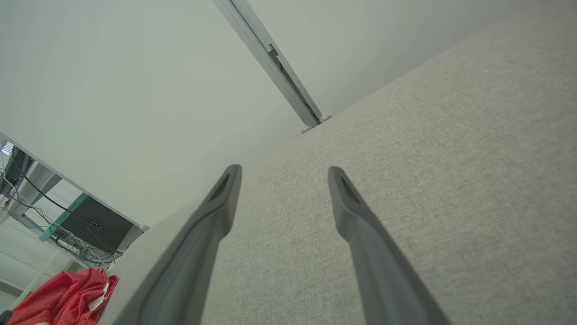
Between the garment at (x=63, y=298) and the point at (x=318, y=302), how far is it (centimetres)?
53.2
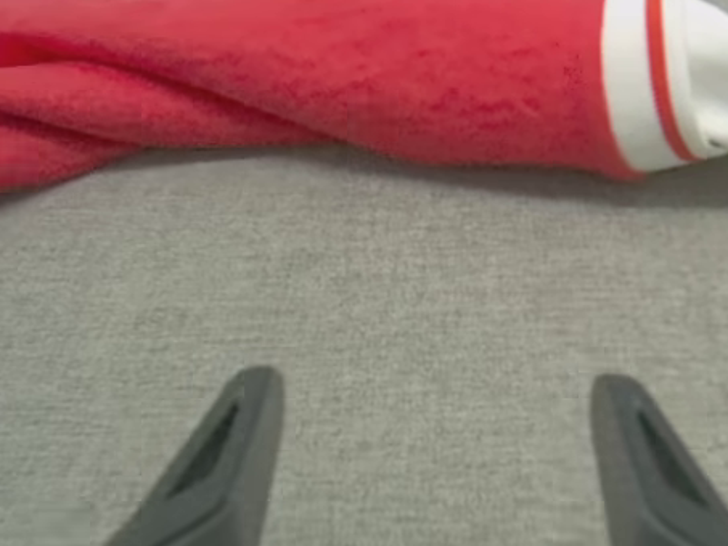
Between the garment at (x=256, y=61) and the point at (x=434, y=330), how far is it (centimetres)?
8.8
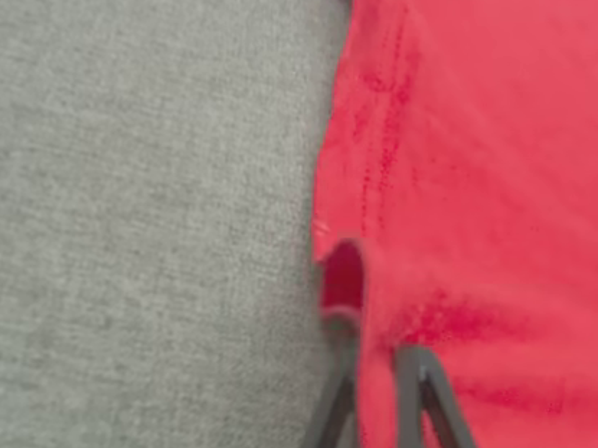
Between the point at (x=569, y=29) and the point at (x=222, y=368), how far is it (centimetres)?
21.6
